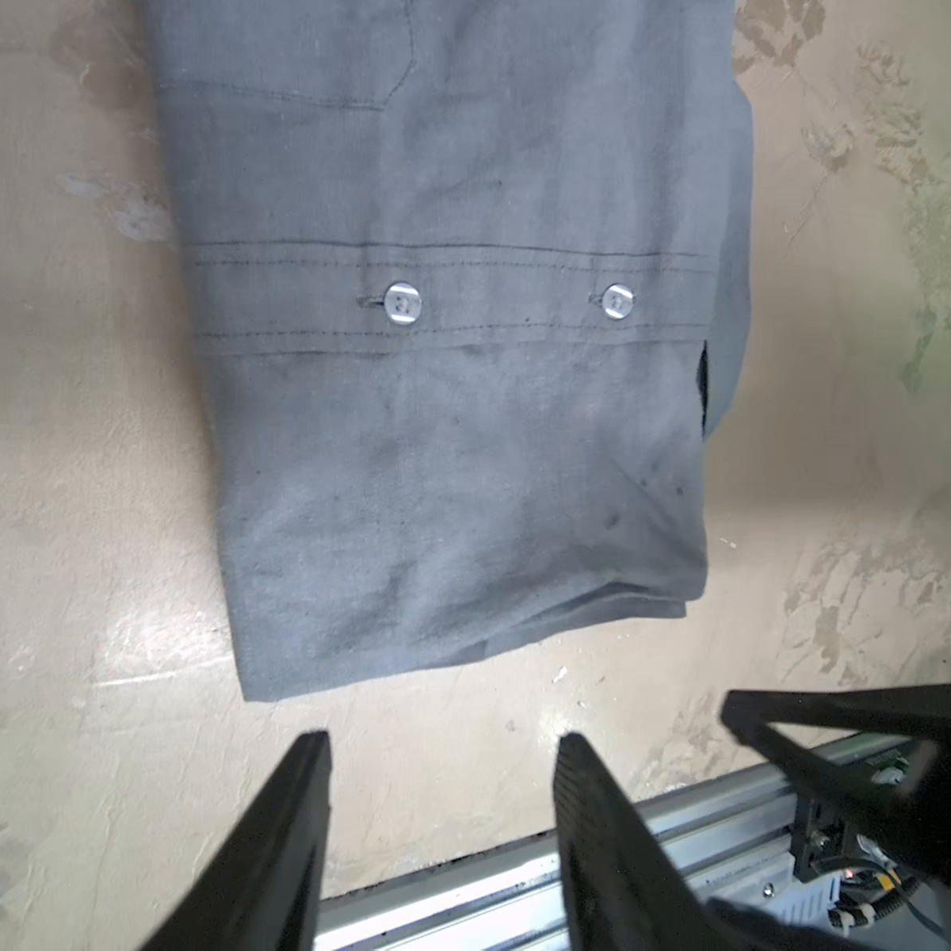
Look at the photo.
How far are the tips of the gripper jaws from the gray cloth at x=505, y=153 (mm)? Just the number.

163

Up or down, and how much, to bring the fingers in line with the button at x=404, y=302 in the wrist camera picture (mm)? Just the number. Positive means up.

55

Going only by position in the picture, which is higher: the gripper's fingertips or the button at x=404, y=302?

the button at x=404, y=302

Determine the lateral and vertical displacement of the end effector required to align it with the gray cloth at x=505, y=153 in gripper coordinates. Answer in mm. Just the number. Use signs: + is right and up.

23, 94

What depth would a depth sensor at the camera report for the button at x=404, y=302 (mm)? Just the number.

165

